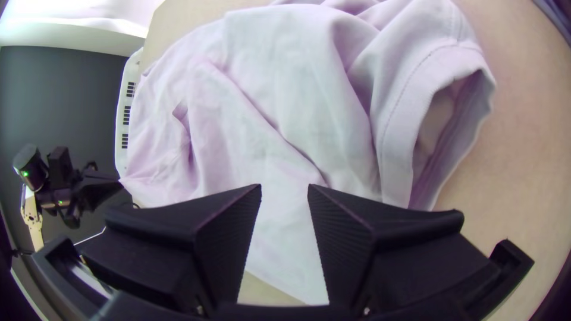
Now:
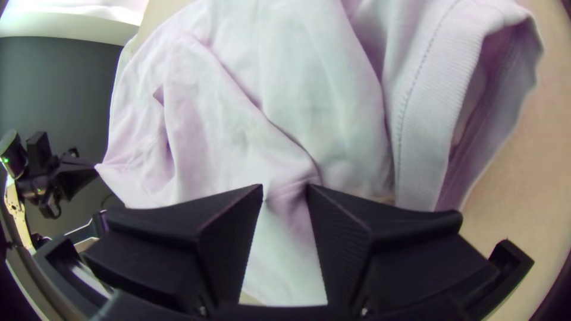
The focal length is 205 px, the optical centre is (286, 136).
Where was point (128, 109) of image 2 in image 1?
[145, 124]
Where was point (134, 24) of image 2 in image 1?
[138, 36]
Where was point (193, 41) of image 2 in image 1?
[213, 69]
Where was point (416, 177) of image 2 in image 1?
[393, 181]
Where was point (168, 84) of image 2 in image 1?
[192, 106]
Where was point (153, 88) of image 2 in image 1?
[170, 106]
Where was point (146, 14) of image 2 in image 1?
[151, 28]
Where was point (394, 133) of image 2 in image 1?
[377, 151]
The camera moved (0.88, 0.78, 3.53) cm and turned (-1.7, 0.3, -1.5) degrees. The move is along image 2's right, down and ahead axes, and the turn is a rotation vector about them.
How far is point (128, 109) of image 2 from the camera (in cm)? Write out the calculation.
In image 1: (145, 124)
Lens distortion: too large to triangulate
Depth by eye ≈ 24.3 cm
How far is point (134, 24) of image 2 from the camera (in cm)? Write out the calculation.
In image 1: (138, 36)
Lens distortion: too large to triangulate
Depth by eye ≈ 74.3 cm
